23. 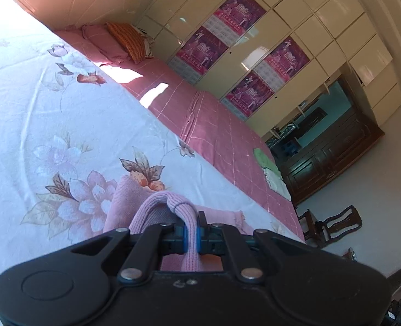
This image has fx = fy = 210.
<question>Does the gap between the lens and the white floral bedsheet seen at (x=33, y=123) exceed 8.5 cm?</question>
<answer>Yes</answer>
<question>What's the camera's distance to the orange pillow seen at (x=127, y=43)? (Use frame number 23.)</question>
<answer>111.3 cm</answer>
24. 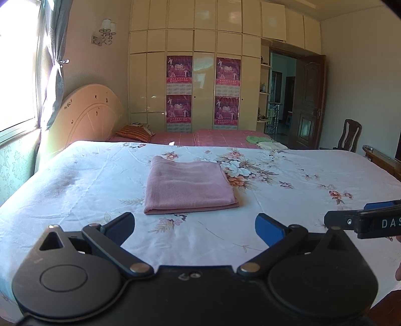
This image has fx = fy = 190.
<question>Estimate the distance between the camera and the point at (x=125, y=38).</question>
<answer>199.3 cm</answer>
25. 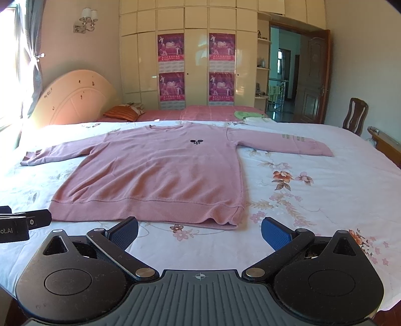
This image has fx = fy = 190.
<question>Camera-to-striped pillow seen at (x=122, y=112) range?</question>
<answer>183.9 cm</answer>
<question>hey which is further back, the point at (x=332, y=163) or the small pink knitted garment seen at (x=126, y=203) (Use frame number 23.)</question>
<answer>The point at (x=332, y=163)</answer>
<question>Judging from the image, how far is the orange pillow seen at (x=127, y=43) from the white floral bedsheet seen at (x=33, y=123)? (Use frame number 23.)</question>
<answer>125.7 cm</answer>
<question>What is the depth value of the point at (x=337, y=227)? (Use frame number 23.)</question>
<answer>207.6 cm</answer>
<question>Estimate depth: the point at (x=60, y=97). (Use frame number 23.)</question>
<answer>19.2 cm</answer>
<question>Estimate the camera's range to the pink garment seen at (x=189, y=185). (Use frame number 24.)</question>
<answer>52.5 cm</answer>
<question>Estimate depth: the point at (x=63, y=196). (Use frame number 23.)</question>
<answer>14.2 cm</answer>
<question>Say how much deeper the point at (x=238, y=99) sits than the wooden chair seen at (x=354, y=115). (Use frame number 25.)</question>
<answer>84.6 cm</answer>
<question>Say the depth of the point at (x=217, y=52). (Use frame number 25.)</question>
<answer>225.1 cm</answer>
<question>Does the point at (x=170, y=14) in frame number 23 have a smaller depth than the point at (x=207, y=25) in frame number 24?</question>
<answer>Yes</answer>
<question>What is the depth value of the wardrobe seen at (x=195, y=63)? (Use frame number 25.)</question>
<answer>232.3 cm</answer>
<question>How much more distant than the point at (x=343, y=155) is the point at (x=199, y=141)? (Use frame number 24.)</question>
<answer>98.5 cm</answer>
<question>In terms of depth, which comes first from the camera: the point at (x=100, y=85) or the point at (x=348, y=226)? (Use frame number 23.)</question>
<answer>The point at (x=100, y=85)</answer>
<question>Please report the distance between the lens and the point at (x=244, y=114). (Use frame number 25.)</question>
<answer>176.3 cm</answer>
